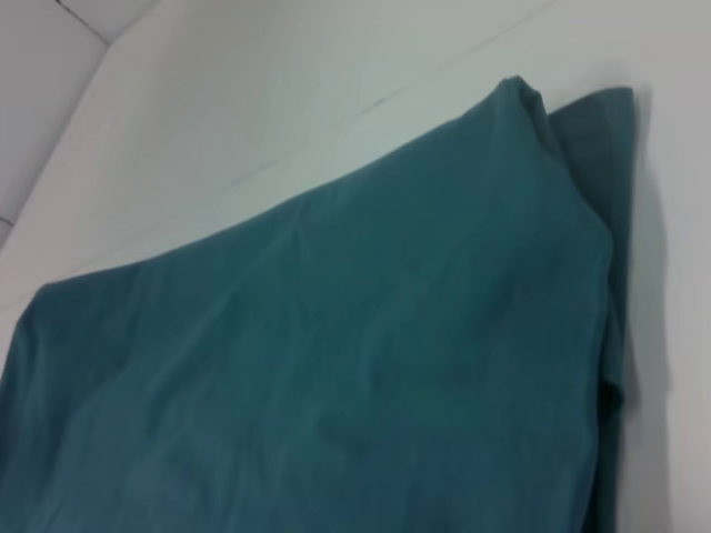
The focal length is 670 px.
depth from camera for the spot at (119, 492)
38.5 cm
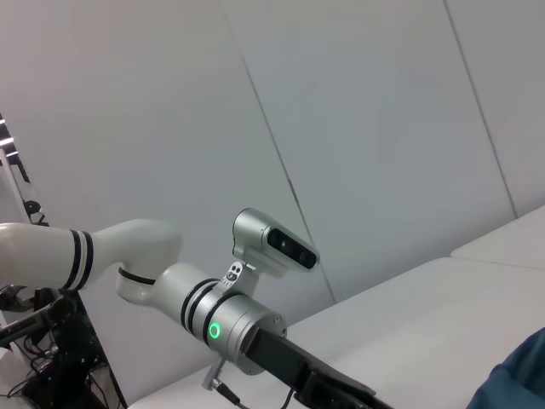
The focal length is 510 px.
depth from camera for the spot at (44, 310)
153.4 cm
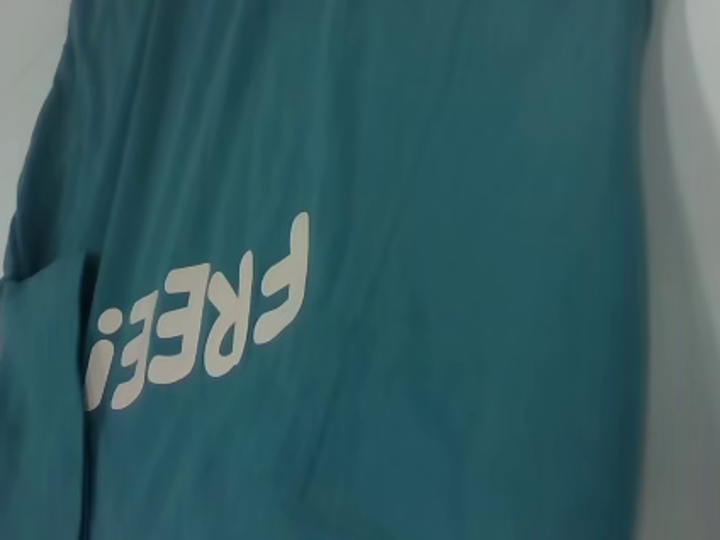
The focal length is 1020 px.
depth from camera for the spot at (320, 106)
39.8 cm
